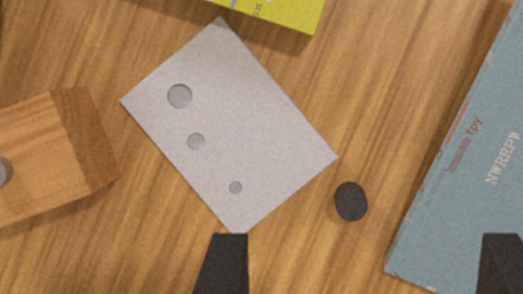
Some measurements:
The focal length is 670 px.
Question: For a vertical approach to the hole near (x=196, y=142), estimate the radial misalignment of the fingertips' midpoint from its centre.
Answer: about 7.0 centimetres

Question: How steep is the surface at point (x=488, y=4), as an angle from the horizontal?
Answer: about 0 deg

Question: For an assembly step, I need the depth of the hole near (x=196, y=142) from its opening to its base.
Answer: about 0.3 centimetres

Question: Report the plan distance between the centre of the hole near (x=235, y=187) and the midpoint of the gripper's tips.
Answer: about 5.8 centimetres

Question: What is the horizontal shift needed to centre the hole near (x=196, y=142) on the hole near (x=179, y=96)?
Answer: about 2.5 centimetres

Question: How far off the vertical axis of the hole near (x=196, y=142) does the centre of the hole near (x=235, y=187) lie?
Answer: about 3.1 centimetres

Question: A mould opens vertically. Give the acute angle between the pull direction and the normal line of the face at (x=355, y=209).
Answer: about 0 deg

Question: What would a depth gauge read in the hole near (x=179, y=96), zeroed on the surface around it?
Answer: about 0.6 centimetres

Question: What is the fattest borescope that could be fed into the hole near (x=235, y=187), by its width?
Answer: about 0.7 centimetres

